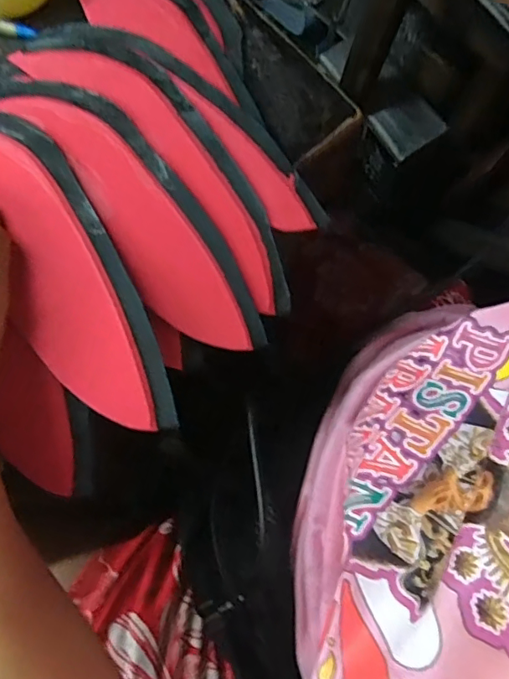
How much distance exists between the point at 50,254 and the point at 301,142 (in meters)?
0.166

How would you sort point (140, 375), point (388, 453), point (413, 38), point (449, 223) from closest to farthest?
point (140, 375) → point (388, 453) → point (413, 38) → point (449, 223)

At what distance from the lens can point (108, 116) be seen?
29.4 cm

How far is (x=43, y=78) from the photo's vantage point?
1.004 ft

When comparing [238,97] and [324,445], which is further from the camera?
[324,445]

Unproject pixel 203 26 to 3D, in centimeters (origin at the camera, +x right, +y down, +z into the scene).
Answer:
(-3.5, -20.6, 33.3)

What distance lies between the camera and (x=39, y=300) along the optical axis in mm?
260

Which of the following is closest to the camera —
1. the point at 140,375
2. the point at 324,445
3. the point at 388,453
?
the point at 140,375

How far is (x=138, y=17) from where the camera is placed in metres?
0.328

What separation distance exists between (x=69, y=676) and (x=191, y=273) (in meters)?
0.197

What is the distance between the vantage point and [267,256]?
30.2 centimetres

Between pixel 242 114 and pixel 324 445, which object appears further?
pixel 324 445

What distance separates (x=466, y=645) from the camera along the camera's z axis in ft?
0.658

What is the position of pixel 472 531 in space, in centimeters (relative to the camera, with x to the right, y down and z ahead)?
(8.7, 7.7, 21.6)

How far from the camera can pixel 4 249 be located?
0.820 feet

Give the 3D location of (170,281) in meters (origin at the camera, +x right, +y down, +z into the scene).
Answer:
(-0.048, -0.033, 0.284)

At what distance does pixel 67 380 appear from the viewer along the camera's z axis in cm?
25.8

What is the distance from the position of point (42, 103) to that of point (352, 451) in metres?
0.274

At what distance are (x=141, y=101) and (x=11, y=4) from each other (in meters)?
0.135

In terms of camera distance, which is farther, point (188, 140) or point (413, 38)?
point (413, 38)

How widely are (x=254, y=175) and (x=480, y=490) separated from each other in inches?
7.99

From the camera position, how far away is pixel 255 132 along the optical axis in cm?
31.3

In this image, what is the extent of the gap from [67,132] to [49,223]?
0.061 m
